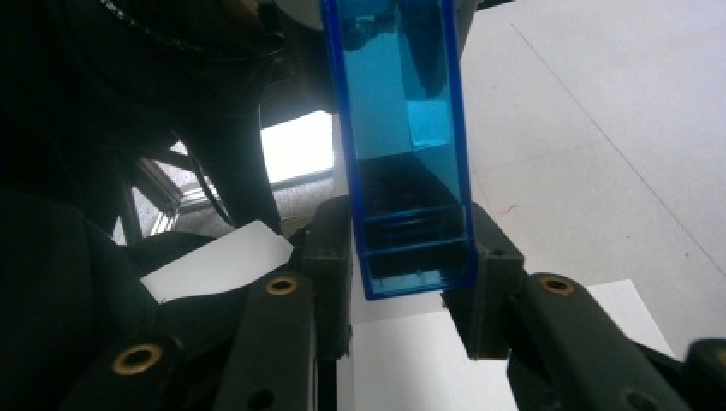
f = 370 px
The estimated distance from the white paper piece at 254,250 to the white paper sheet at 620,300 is 248 mm.
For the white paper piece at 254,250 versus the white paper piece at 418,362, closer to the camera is the white paper piece at 418,362.
